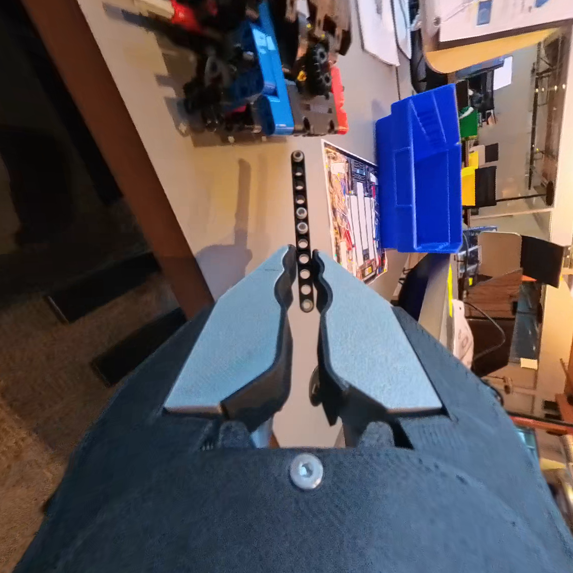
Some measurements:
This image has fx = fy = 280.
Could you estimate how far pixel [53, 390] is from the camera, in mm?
662 mm
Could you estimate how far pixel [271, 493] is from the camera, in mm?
48 mm
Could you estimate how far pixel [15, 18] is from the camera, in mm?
151 mm
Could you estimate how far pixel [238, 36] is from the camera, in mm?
111 mm
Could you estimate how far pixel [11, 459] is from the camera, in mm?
608 mm
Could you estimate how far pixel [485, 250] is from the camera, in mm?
1748 mm
